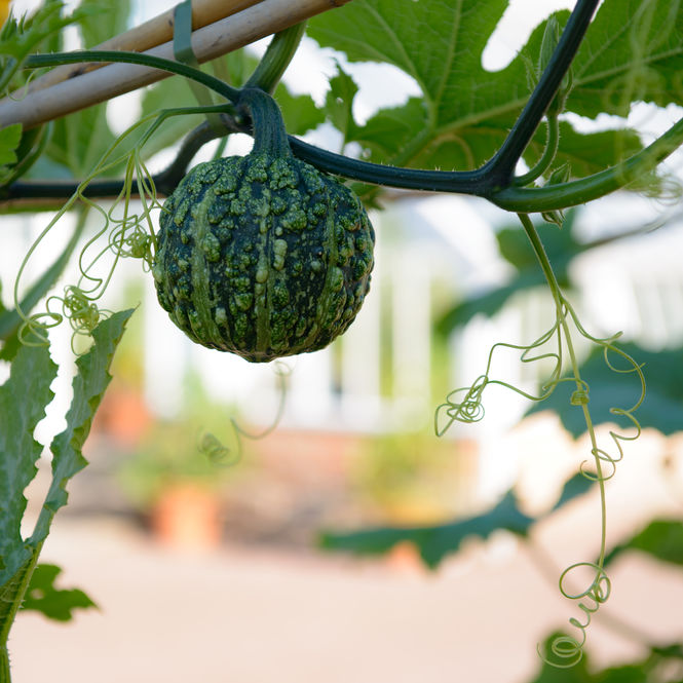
Question: Is the width of the curly tendril at column 579, row 399 above 6 cm?
Answer: yes

Question: Tell me if the gourd at column 263, row 249 is wider than 4 cm.
Answer: yes

Question: wondering how long the curly tendril at column 579, row 399 is
Answer: 20.8 cm end to end.

Question: From where this photo was taken, how far away is the curly tendril at column 579, row 399?
Answer: About 63.3 cm.

